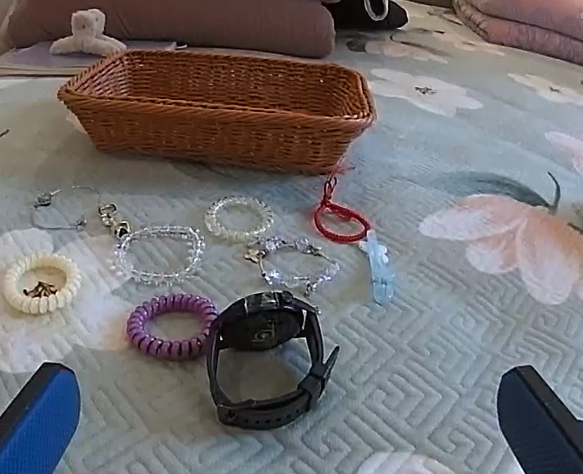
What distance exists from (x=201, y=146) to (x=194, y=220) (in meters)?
0.094

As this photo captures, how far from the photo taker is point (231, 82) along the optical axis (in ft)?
1.793

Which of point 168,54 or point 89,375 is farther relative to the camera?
point 168,54

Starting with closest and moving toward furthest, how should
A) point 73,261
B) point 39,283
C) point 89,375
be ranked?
point 89,375
point 39,283
point 73,261

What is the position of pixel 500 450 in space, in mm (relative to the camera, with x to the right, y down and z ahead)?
(109, 112, 226)

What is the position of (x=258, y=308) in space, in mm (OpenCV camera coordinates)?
(-16, 36, 244)

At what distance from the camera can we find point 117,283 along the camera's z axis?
1.015 ft

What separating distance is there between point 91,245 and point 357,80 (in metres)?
0.312

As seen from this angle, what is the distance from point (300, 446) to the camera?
22.6 cm

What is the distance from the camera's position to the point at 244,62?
543 millimetres

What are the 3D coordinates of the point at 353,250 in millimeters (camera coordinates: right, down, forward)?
(45, 10, 359)

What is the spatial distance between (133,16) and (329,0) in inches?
13.85

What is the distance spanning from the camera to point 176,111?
39.1 centimetres

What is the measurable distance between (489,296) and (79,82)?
40.6 centimetres

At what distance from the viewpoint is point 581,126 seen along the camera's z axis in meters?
0.717

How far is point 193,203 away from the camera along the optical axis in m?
0.389

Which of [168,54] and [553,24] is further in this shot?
[553,24]

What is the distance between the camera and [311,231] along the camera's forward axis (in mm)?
378

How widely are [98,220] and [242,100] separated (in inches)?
10.05

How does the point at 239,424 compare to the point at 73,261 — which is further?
the point at 73,261

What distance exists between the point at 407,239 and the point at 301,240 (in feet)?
0.282

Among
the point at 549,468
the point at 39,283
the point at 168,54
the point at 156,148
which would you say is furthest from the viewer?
the point at 168,54

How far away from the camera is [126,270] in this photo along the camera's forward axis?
31.9 cm
